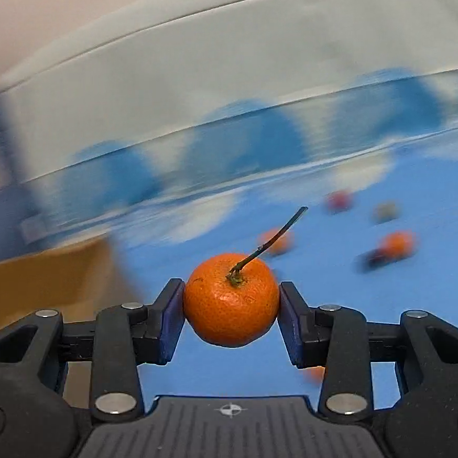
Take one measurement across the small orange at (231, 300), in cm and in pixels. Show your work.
Physical size ≈ 3.3 cm
Edges: (231, 253), (231, 347)
Size in pixels = 347 − 253 = 94 px
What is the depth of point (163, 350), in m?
0.095
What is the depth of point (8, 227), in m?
0.715
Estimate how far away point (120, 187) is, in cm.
80.1
